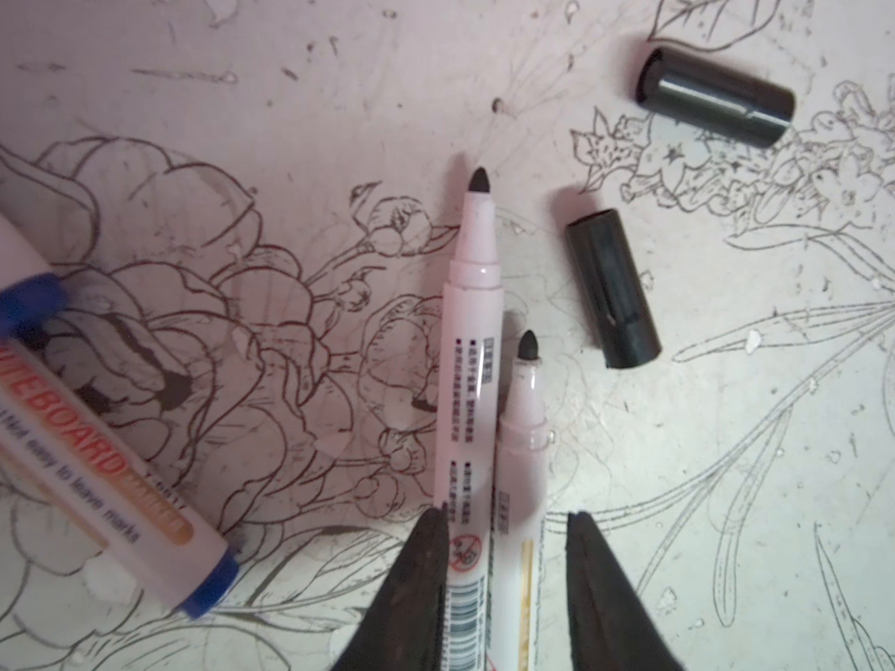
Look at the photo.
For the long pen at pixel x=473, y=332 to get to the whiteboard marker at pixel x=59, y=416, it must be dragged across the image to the left.
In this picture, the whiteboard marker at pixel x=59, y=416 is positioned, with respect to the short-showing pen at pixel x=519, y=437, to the left.
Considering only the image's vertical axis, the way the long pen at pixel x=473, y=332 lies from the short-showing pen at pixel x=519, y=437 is up.
